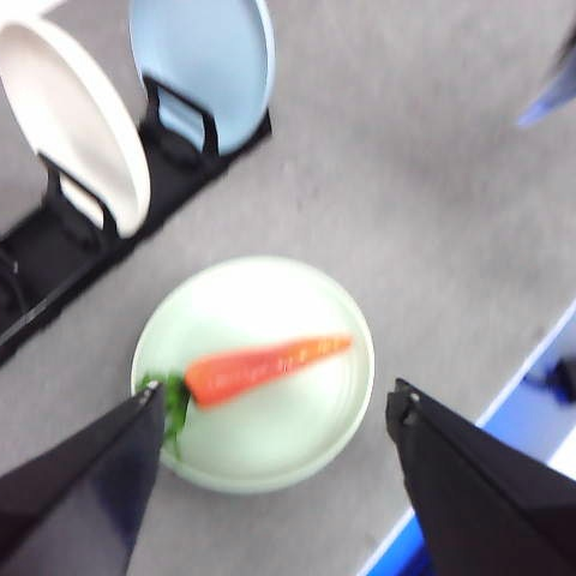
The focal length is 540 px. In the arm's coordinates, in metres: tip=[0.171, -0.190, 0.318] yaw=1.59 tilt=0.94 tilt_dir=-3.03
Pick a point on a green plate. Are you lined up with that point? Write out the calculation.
Green plate: pixel (299, 420)
Where the gripper would land, going straight down: (332, 564)
Offset right in the picture ≈ -0.021 m
Offset up in the picture ≈ 0.104 m
Picture right, in the arm's axes = (cos(yaw), sin(yaw)) = (cos(1.59), sin(1.59)) = (-0.019, 1.000)
Picture up, in the arm's axes = (-sin(yaw), cos(yaw)) = (-1.000, -0.019)
Move = offset right × picture right + offset up × picture up = -0.021 × (-0.019, 1.000) + 0.104 × (-1.000, -0.019) = (-0.104, -0.023) m
Goal = tip + move = (0.171, -0.190) + (-0.104, -0.023) = (0.067, -0.213) m
Distance to move = √((-0.104)² + (-0.023)²) = 0.107 m
Lined up (within 0.02 m)? 0.107 ≥ 0.02, so no
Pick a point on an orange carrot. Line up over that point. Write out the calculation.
Orange carrot: pixel (263, 364)
Where the gripper would land, going straight down: (332, 564)
Offset right in the picture ≈ -0.047 m
Offset up in the picture ≈ 0.145 m
Picture right, in the arm's axes = (cos(yaw), sin(yaw)) = (cos(1.59), sin(1.59)) = (-0.019, 1.000)
Picture up, in the arm's axes = (-sin(yaw), cos(yaw)) = (-1.000, -0.019)
Move = offset right × picture right + offset up × picture up = -0.047 × (-0.019, 1.000) + 0.145 × (-1.000, -0.019) = (-0.144, -0.050) m
Goal = tip + move = (0.171, -0.190) + (-0.144, -0.050) = (0.027, -0.240) m
Distance to move = √((-0.144)² + (-0.050)²) = 0.152 m
Already lined up (within 0.02 m)? 0.152 ≥ 0.02, so no
